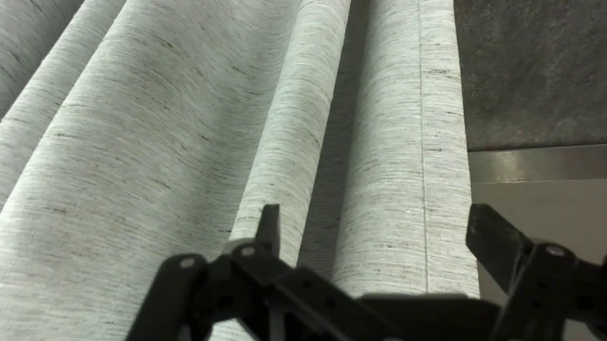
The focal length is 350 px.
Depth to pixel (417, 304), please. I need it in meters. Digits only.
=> 0.093
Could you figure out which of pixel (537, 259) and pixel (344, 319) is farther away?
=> pixel (537, 259)
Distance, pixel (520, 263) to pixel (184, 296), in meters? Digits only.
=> 0.111
